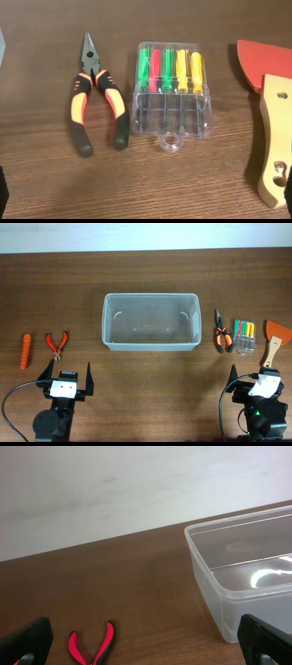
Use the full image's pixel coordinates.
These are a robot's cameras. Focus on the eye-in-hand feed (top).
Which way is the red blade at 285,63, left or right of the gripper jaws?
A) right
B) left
A
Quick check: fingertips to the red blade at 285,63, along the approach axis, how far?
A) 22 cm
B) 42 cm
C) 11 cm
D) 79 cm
A
